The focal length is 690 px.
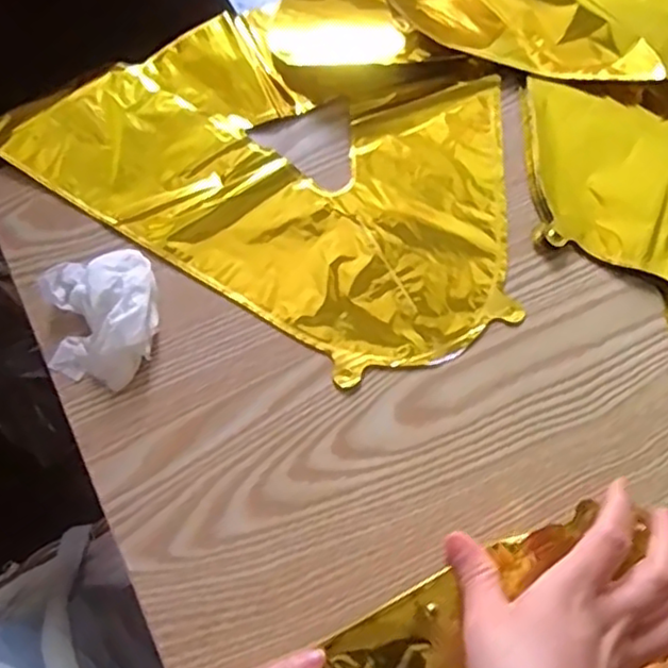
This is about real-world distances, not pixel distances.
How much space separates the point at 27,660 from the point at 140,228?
298mm

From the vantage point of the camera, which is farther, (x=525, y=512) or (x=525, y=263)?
(x=525, y=263)

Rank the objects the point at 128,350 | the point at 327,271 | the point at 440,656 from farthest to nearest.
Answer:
1. the point at 327,271
2. the point at 128,350
3. the point at 440,656

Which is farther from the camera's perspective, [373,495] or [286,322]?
[286,322]

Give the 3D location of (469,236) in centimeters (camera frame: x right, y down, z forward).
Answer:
(8.5, -6.1, 43.7)

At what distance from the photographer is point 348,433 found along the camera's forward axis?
38.5 cm

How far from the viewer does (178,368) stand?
398mm

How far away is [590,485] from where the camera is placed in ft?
1.244

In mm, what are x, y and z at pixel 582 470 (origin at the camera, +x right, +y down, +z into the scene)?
(137, 75, 383)

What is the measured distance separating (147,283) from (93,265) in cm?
3.1

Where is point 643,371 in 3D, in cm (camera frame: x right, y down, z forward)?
(18.2, 2.2, 40.8)

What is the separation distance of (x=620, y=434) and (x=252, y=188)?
26.6cm

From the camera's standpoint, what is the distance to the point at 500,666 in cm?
30.1

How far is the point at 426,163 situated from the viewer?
0.458 metres

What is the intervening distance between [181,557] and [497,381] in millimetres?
199

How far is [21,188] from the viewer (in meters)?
0.439

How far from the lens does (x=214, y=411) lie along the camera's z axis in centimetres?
38.8

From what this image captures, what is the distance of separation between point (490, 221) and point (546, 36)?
162 mm

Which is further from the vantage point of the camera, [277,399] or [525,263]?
[525,263]

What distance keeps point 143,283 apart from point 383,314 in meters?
0.141

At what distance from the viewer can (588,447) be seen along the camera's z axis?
388 millimetres

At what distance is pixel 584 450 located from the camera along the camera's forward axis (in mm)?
387

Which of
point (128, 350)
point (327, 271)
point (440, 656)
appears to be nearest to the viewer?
point (440, 656)
